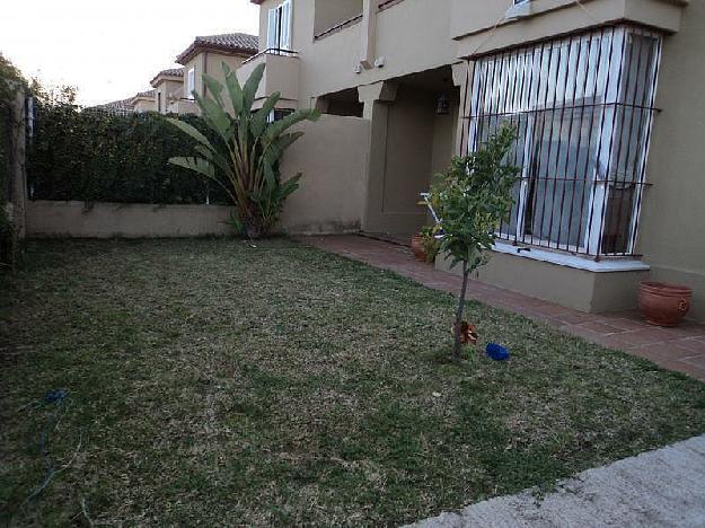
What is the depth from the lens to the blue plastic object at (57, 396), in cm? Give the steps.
Edges: (44, 399), (67, 392)
Actual size across the view ≈ 14.6 cm
Size in the image = √((67 - 44)² + (399 - 392)²) = 24 px
Focal length ≈ 560 px
Distance = focal length · actual size / size in the image = 560 · 14.6 / 24 = 340.7 cm
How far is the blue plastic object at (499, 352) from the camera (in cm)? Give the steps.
Edges: (486, 352), (509, 352)
Actual size across the view ≈ 19.2 cm
Size in the image = 509 - 486 = 23 px
Distance = focal length · actual size / size in the image = 560 · 19.2 / 23 = 467.5 cm
